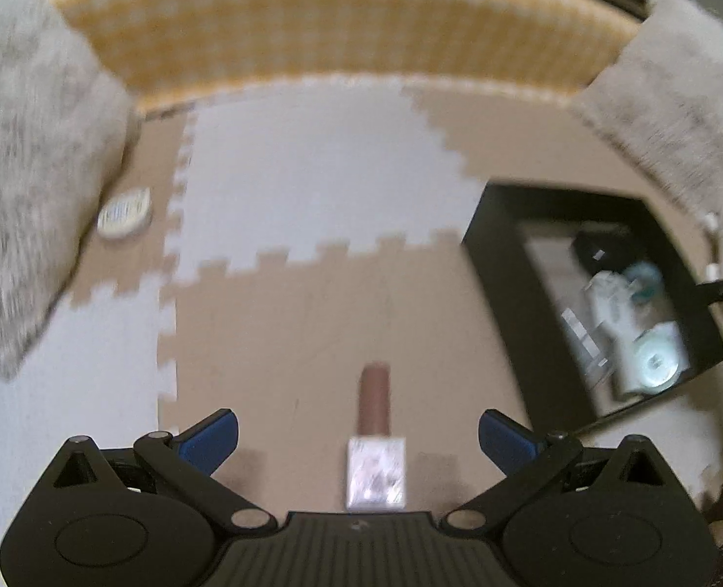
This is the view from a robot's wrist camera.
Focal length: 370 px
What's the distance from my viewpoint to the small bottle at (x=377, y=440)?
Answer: 7.3 inches
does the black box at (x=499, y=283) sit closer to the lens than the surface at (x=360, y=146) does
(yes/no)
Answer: yes
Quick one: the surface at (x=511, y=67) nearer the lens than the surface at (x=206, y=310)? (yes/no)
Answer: no
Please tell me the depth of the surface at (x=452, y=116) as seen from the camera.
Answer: 16.5 inches
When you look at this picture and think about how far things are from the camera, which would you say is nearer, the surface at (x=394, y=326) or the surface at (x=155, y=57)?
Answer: the surface at (x=394, y=326)
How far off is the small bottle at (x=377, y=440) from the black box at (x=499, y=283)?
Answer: 5.4 inches
